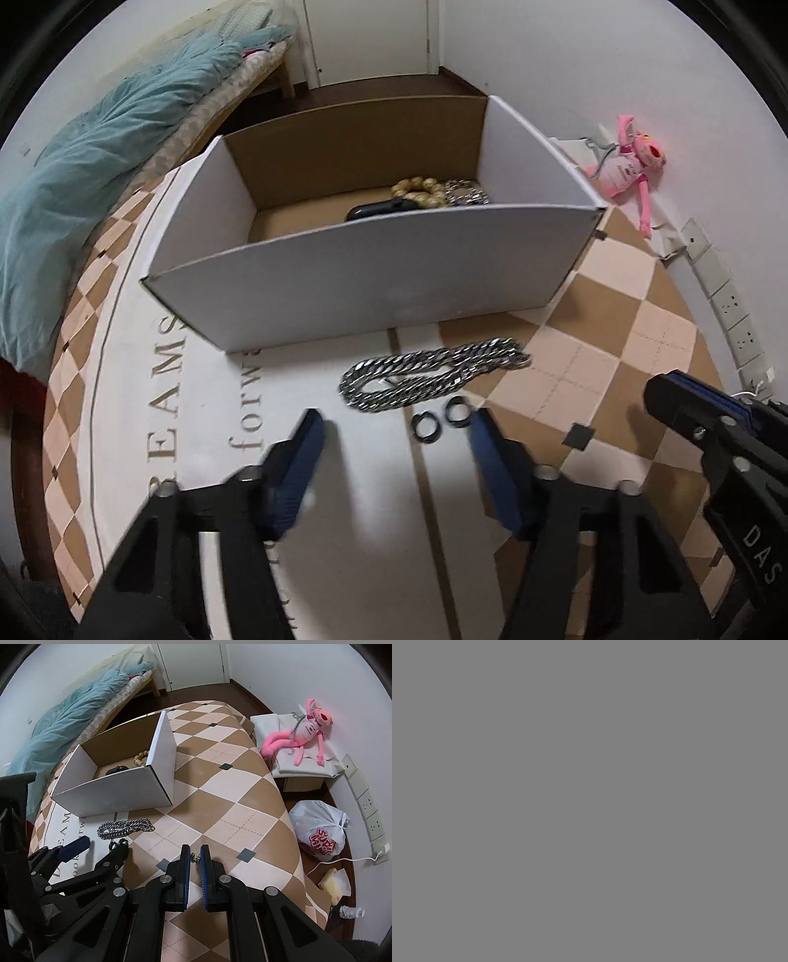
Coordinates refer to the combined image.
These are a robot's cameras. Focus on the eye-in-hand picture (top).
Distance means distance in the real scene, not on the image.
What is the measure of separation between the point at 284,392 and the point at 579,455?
0.14 meters

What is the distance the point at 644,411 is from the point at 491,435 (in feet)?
0.34

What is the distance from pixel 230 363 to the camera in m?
0.14

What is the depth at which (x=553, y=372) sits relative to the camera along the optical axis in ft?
0.44

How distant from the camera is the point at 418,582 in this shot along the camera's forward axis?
0.10 metres

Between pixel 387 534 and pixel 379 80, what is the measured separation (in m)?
2.31

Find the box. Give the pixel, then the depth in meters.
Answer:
(374, 290), 0.118 meters

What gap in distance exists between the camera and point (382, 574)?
9.7 cm

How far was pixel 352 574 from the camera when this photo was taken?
97 mm

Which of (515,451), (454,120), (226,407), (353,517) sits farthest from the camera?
(454,120)

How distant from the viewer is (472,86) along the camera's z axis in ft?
4.22

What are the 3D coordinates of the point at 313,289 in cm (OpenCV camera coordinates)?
(-3.1, -1.7, 11.1)

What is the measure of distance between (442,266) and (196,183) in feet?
0.43

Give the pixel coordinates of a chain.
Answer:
[429, 375]

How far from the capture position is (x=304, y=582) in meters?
0.10

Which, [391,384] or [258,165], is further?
[258,165]

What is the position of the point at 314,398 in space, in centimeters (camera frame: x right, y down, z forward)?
(-3.7, 3.0, 13.5)

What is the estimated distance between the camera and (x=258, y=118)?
4.456ft

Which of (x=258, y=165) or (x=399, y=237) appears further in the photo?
(x=258, y=165)
